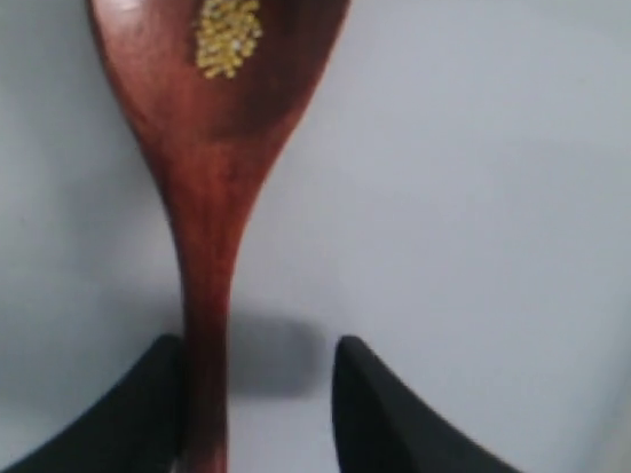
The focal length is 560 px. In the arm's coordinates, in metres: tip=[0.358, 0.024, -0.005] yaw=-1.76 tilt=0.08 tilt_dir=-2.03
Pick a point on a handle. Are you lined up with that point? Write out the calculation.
Handle: pixel (205, 326)
Spot straight below the gripper: (257, 365)
Error right in the picture ≈ -0.012 m
Error up in the picture ≈ 0.020 m
Picture right, in the arm's axes = (cos(yaw), sin(yaw)) = (cos(-1.76), sin(-1.76)) = (-0.188, -0.982)
Picture up, in the arm's axes = (-sin(yaw), cos(yaw)) = (0.982, -0.188)
Move = error right × picture right + error up × picture up = -0.012 × (-0.188, -0.982) + 0.020 × (0.982, -0.188) = (0.022, 0.008) m
New position = tip + move = (0.358, 0.024) + (0.022, 0.008) = (0.380, 0.032) m
Length of the move = √(0.022² + 0.008²) = 0.023 m
Lined up (within 0.02 m)? 0.023 ≥ 0.02, so no
